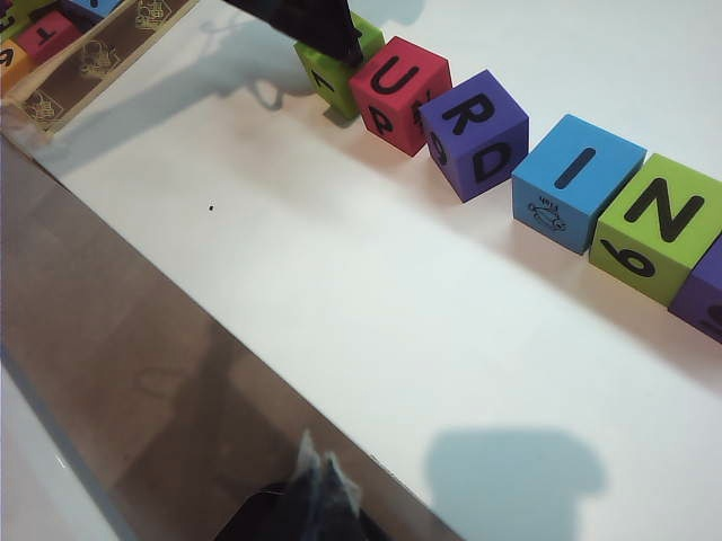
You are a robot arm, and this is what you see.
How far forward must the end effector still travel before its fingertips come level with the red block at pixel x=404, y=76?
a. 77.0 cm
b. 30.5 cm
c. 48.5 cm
b. 30.5 cm

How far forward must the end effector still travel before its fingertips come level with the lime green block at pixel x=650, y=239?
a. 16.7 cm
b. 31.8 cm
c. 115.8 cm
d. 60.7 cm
a. 16.7 cm

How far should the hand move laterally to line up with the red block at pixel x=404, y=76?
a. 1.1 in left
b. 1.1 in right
b. 1.1 in right

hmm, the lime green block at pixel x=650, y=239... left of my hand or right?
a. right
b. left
a. right

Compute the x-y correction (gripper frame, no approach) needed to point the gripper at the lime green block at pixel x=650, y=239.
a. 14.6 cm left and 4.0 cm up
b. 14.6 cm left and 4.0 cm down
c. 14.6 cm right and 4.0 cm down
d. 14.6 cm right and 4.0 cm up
c. 14.6 cm right and 4.0 cm down

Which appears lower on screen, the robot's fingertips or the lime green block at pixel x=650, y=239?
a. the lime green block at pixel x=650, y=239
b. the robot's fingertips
b. the robot's fingertips

